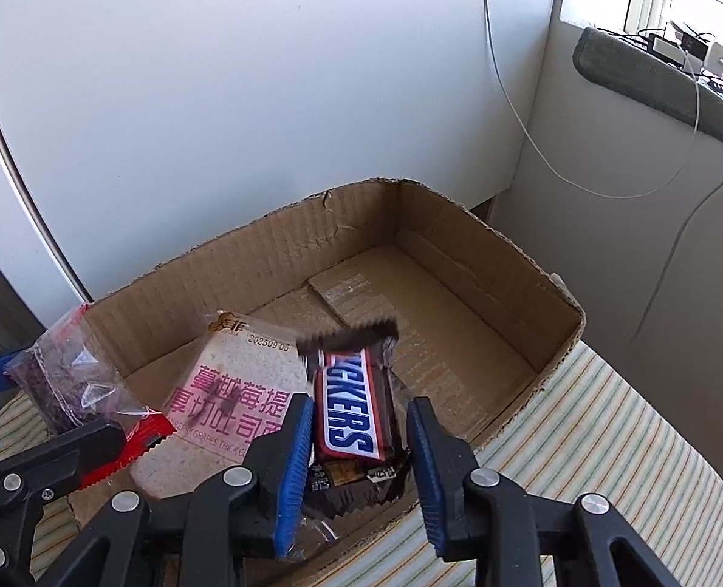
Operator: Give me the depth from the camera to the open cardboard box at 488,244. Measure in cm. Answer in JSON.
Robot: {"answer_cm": 21.9}
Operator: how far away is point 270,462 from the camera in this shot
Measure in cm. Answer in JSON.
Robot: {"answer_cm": 8.1}
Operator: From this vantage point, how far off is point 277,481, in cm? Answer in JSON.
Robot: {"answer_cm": 7.4}
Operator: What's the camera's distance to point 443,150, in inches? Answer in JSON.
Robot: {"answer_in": 16.4}
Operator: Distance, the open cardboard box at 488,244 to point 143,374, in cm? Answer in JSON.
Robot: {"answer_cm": 23.1}
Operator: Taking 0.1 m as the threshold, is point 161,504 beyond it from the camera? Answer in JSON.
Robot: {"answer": false}
